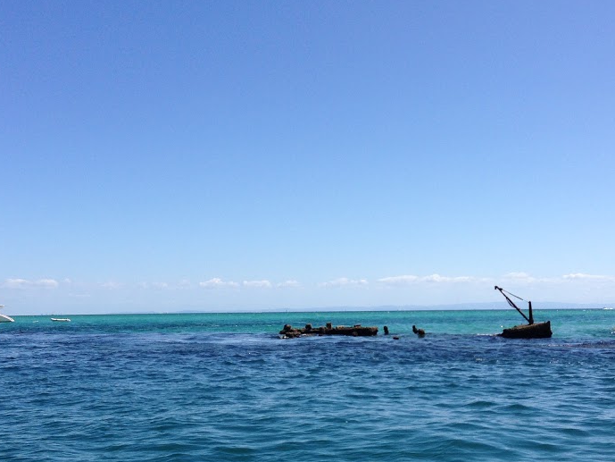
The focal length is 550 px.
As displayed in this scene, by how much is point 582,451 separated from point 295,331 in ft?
162

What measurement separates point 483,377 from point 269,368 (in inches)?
441

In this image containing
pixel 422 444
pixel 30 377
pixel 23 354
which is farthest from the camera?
pixel 23 354

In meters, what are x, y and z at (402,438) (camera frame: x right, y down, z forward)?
(2.24, 4.92, 12.72)

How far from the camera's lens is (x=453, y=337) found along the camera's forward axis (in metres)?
58.6

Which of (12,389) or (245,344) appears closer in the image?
(12,389)

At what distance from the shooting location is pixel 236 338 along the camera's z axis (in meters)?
62.1

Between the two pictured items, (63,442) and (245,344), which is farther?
(245,344)

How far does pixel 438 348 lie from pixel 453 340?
10756 millimetres

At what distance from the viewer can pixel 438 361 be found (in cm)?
3239

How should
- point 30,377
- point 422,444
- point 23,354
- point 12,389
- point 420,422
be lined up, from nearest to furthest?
point 422,444 → point 420,422 → point 12,389 → point 30,377 → point 23,354

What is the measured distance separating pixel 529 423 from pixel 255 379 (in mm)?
13330

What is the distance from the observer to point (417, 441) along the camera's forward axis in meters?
12.4

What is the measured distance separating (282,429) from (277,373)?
42.9ft

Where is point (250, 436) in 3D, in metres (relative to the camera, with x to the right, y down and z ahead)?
(-1.40, 5.03, 13.10)

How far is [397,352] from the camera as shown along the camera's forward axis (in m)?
38.9

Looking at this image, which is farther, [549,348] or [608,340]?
[608,340]

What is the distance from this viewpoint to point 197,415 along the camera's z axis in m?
15.8

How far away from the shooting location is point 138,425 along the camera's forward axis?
14.5 m

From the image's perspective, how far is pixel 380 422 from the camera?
1467 centimetres

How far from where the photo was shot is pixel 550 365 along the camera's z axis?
96.5ft

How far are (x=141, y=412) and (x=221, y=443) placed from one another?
515 centimetres

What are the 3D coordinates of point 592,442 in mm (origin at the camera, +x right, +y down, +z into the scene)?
(6412, 4786, 12124)
